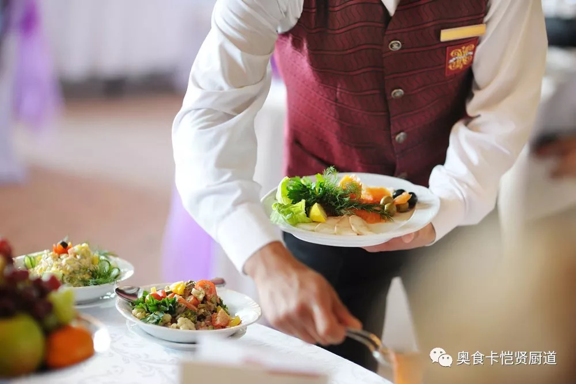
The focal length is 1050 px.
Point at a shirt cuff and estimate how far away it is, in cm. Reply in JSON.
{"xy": [245, 233], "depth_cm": 148.8}
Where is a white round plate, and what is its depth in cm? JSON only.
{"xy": [381, 228], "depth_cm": 162.7}
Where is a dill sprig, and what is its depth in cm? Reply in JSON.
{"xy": [330, 194], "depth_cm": 166.2}
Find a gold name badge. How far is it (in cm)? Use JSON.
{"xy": [462, 32], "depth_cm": 174.0}
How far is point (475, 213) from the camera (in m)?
1.827
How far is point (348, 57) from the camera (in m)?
1.729
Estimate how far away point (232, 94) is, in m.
1.599
